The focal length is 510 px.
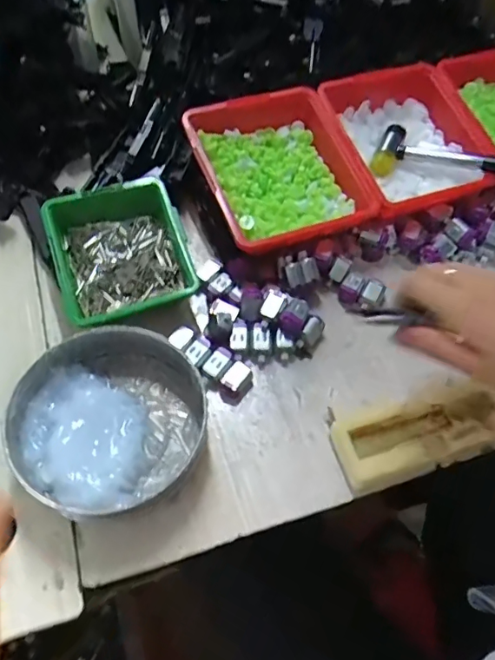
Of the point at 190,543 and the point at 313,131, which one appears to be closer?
the point at 190,543

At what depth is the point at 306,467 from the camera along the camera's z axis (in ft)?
1.29

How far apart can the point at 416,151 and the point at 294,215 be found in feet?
0.52

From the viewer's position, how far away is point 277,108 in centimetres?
53.1

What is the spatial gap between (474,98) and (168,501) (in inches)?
21.89

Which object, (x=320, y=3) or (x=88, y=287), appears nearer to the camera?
(x=88, y=287)

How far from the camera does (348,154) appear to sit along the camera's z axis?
0.49m

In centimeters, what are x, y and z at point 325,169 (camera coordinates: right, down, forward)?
(7.9, -16.2, 51.6)

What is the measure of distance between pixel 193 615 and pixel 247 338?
0.42 meters

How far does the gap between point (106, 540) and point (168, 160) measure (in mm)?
352

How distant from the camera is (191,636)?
0.64 m

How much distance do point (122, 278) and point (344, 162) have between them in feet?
0.78

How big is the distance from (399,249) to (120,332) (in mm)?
286

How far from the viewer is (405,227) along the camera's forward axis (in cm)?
50.7

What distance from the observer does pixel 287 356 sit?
0.43 meters

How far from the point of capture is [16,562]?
350mm

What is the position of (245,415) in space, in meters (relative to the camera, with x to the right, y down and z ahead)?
(-0.002, 0.068, 0.406)

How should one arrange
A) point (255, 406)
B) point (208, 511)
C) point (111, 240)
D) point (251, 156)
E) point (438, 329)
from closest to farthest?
point (438, 329)
point (208, 511)
point (255, 406)
point (111, 240)
point (251, 156)

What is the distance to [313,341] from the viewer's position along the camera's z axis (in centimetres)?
44.8

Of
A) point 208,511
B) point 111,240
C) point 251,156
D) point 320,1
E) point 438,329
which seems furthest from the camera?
point 320,1

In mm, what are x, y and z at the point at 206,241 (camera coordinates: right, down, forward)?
(-41, -89, 514)

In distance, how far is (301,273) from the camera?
1.500 ft

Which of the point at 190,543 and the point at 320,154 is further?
the point at 320,154
